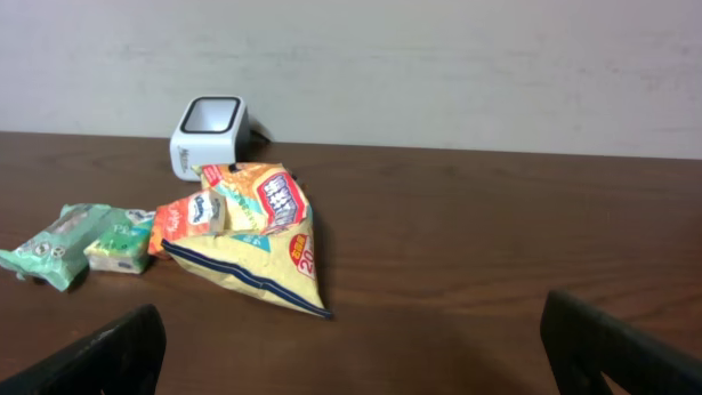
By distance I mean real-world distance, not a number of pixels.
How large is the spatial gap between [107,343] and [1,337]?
32.4 cm

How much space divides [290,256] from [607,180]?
469 millimetres

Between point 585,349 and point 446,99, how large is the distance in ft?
1.712

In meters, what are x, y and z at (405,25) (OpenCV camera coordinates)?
(0.076, -0.238, 0.513)

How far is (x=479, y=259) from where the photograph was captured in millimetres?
372

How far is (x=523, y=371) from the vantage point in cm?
26.8

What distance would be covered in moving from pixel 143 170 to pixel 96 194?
74 mm

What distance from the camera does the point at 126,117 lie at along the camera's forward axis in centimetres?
62.8

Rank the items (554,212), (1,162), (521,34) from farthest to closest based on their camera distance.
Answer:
(1,162) > (521,34) > (554,212)

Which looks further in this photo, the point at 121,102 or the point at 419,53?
the point at 121,102

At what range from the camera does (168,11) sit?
0.534 meters

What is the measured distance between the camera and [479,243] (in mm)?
393

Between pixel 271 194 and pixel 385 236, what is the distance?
130mm

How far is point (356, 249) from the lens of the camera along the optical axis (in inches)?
15.15

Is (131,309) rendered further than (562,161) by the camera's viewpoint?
No

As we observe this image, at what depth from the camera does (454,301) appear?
0.324 metres

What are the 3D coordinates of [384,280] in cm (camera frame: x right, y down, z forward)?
(3.1, 7.7, 34.7)

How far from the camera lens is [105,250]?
33.4 centimetres

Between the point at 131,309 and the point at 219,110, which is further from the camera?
the point at 219,110

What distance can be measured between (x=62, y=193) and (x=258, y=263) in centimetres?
37.4

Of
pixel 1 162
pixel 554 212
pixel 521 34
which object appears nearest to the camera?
pixel 554 212

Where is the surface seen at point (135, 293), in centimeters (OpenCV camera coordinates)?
(-19.4, 8.7, 32.9)

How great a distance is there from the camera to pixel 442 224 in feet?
1.390
